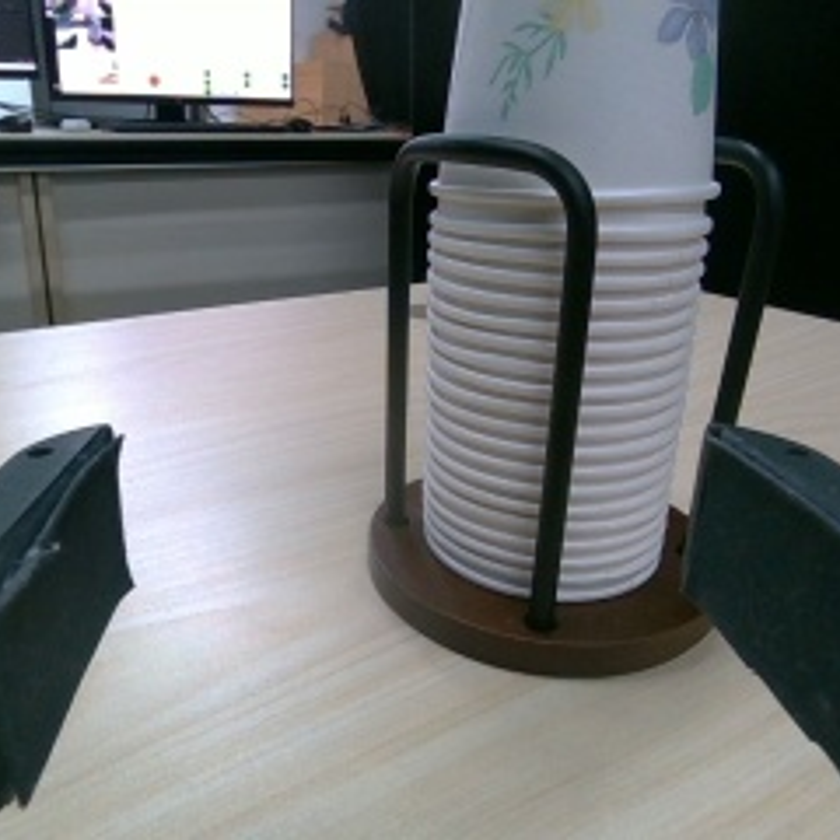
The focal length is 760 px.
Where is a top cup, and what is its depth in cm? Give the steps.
Pixel: (582, 75)
Endpoints: (449, 96), (712, 96)
Size in pixels = 712 - 449 = 263 px
Actual size ~ 6.0 cm
Distance from the camera = focal length * actual size / size in pixels = 760 * 6.0 / 263 = 17.3 cm
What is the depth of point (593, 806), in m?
0.160
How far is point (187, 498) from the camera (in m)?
0.284
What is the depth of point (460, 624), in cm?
20.2
